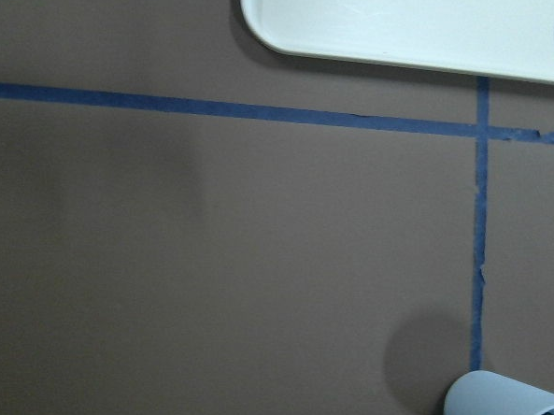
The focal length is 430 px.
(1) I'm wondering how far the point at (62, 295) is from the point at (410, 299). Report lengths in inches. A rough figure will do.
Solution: Roughly 10in.
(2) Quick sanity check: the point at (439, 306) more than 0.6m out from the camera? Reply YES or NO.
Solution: NO.
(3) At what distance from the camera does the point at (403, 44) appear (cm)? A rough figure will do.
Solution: Roughly 32cm.
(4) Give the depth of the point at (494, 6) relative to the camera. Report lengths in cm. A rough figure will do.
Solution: Roughly 33cm.
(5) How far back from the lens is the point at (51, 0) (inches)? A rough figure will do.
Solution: Roughly 11in.
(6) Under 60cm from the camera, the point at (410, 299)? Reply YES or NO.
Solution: YES.
